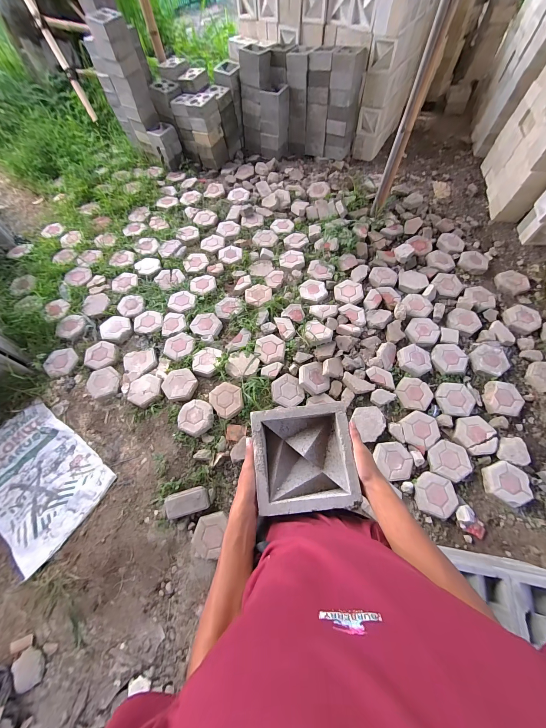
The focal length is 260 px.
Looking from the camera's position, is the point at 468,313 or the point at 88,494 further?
the point at 468,313

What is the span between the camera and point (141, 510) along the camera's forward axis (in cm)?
132.6

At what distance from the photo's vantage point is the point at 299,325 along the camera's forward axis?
176.6 cm

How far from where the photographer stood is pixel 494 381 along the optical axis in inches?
60.86

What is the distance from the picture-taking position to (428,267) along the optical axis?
1.989 m

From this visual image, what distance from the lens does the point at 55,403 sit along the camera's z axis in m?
1.591

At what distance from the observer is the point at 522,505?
134.8cm

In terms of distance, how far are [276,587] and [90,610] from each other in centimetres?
151.8

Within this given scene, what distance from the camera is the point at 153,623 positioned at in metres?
1.193

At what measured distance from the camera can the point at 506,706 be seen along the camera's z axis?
15.1 cm

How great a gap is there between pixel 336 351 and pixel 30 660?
6.723ft

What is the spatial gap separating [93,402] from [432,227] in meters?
2.872

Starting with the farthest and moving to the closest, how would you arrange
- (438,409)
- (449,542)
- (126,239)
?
(126,239)
(438,409)
(449,542)

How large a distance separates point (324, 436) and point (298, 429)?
2.30 inches

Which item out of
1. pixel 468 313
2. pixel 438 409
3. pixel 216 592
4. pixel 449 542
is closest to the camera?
pixel 216 592

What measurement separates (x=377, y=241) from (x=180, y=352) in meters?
1.787

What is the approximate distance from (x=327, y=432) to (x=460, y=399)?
53.84 inches

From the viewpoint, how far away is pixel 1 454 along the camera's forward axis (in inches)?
57.83

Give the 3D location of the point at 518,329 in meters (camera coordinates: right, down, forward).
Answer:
(1.647, -0.238, 1.723)

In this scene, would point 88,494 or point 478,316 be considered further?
point 478,316

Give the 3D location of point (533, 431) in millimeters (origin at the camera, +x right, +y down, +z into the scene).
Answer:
(1498, 382, 1482)

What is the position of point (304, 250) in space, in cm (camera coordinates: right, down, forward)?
(25.9, -94.3, 212.3)
